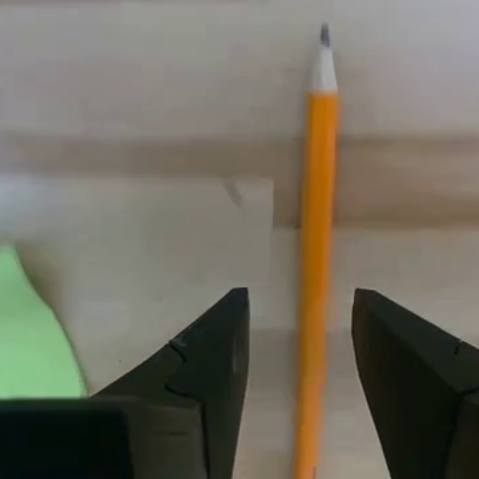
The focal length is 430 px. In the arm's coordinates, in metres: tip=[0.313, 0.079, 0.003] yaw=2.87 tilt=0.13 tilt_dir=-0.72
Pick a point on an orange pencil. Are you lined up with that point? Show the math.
Orange pencil: at (313, 240)
Spot straight below the gripper: (311, 283)
Error right in the image ~ 0.001 m
Error up in the image ~ 0.013 m
Image right, in the arm's axes = (cos(yaw), sin(yaw)) = (cos(2.87), sin(2.87)) = (-0.963, 0.268)
Image up, in the arm's axes = (-sin(yaw), cos(yaw)) = (-0.268, -0.963)
Move = error right * image right + error up * image up = 0.001 * (-0.963, 0.268) + 0.013 * (-0.268, -0.963) = (-0.004, -0.012) m
Goal = tip + move = (0.313, 0.079) + (-0.004, -0.012) = (0.309, 0.067) m
Length of the move = sqrt((-0.004)**2 + (-0.012)**2) = 0.013 m
Lined up (within 0.02 m)? 0.013 < 0.02, so yes
